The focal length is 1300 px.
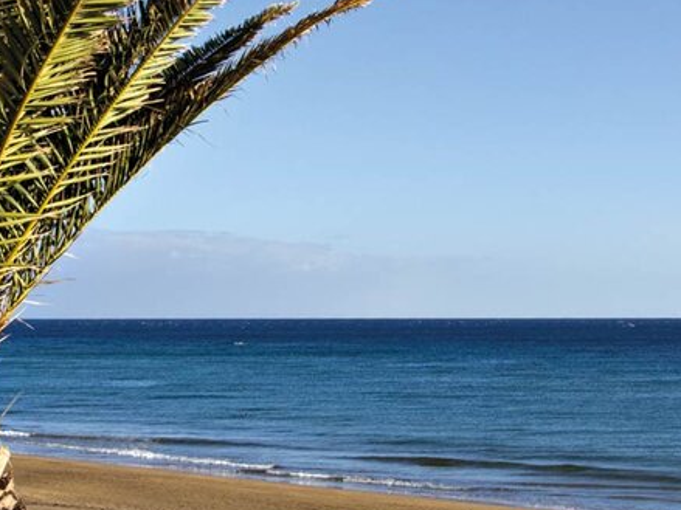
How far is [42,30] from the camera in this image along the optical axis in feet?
17.2

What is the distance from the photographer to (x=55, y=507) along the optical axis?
34.0 metres

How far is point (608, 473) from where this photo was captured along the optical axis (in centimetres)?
4711

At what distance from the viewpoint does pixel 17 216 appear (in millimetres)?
5603

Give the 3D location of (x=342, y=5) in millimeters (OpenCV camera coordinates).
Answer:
(2, -1095, 5845)

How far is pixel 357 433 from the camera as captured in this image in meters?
61.4

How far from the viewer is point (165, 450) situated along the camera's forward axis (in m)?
53.4

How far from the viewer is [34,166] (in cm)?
562

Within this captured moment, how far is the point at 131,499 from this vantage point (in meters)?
36.8

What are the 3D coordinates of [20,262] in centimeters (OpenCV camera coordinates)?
(-142, 4, 575)

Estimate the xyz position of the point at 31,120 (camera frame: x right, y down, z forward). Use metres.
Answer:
(-1.30, -0.56, 5.48)

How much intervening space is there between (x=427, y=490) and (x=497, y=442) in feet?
50.1

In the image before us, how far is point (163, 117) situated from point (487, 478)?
41.3m

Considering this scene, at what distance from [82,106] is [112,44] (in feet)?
0.99

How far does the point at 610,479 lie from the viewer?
45630 millimetres
